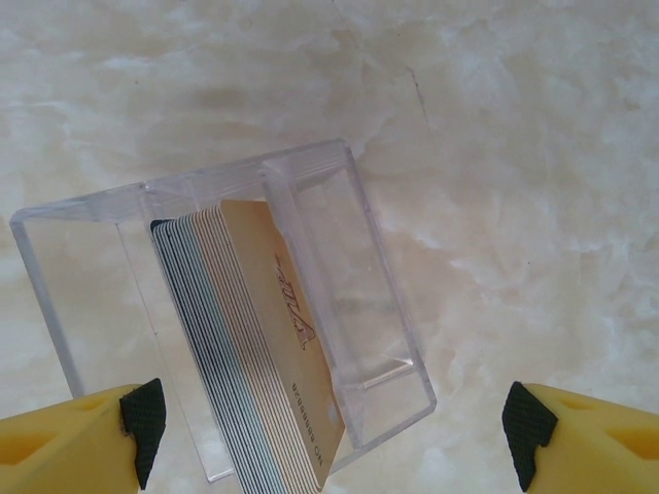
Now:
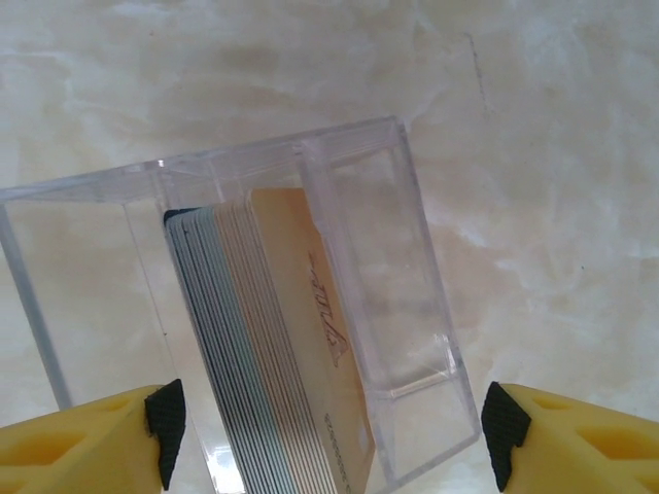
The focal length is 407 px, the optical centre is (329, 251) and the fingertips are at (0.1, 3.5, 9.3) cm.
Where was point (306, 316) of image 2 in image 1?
[274, 306]
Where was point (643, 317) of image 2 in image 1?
[588, 304]
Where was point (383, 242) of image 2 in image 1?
[347, 248]
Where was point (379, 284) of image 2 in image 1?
[346, 285]
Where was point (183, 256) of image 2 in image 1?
[168, 256]
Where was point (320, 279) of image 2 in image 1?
[286, 276]
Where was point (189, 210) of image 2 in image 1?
[172, 220]
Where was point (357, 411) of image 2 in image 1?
[326, 390]
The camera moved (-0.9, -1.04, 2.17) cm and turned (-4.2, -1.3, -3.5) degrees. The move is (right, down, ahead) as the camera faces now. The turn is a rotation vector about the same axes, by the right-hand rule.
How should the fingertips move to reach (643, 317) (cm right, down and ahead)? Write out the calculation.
Match in image 1: (588, 304)
Lens distortion: small
Without the rotation = (588, 304) rotated by (4.2, 1.3, 3.5) degrees = (596, 291)
Parallax in x = 596 - 643 = -47 px
Pixels from centre = 596 - 329 = 267 px
Depth = (focal length · move right - pixels from centre · move ahead) / parallax = (407 · (-0.9) - 267 · 2.17) / (-47) = (-366.3 - 579.39) / (-47) = -945.69 / (-47) = 20.1 cm
Right of the camera ≈ 15.7 cm
Down from the camera ≈ 3.3 cm
From the fingertips = (right, down, depth) - fingertips = (15.7, 3.3, 20.1) - (0.1, 3.5, 9.3) = (15.6, -0.2, 10.8) cm
Between the fingers? no
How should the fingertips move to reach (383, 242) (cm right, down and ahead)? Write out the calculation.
Match in image 1: (347, 248)
Lens distortion: small
Without the rotation = (347, 248) rotated by (4.2, 1.3, 3.5) degrees = (357, 219)
Parallax in x = 357 - 383 = -26 px
Pixels from centre = 357 - 329 = 28 px
Depth = (focal length · move right - pixels from centre · move ahead) / parallax = (407 · (-0.9) - 28 · 2.17) / (-26) = (-366.3 - 60.76) / (-26) = -427.06 / (-26) = 16.4 cm
Right of the camera = (x - centre x) · depth / focal length = (383 - 329) · 16.4 / 407 = 2.2 cm
Down from the camera = (y - centre y) · depth / focal length = (242 - 251) · 16.4 / 407 = -0.4 cm
From the fingertips = (right, down, depth) - fingertips = (2.2, -0.4, 16.4) - (0.1, 3.5, 9.3) = (2.1, -3.9, 7.1) cm
Between the fingers? no
